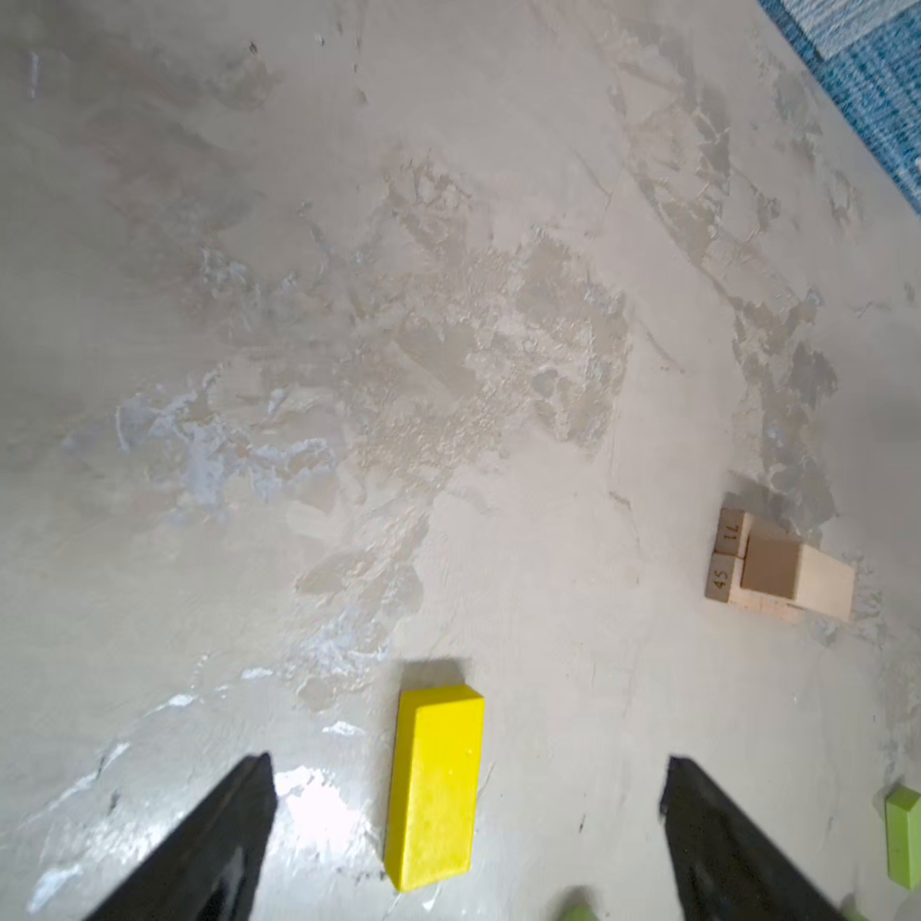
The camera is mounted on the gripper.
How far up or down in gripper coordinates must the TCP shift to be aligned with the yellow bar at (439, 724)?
8.4 cm down.
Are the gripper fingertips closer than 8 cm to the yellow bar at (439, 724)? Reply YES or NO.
NO.
